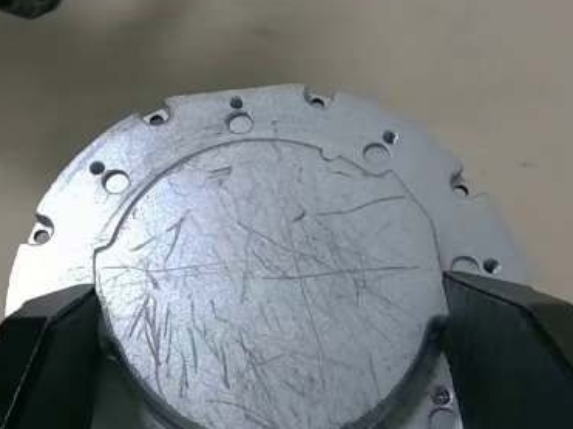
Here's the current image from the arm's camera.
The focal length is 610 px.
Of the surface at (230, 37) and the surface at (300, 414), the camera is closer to the surface at (300, 414).
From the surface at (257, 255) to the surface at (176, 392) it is 2.6 cm.
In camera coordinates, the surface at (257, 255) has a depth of 10.0 cm.
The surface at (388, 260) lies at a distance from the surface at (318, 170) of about 2.0 cm.
